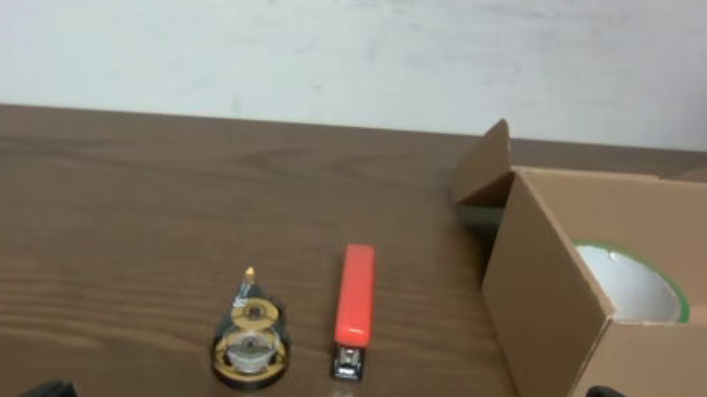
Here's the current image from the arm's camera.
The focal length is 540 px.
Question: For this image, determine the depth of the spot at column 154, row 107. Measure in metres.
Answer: about 0.594m

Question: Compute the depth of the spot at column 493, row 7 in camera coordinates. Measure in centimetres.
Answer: about 56.5cm

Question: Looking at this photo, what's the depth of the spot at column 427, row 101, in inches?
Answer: about 24.0in

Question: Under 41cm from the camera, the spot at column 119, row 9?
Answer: nope

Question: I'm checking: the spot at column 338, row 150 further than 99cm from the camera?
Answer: nope

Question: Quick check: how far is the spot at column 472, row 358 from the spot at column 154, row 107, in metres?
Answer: about 0.443m

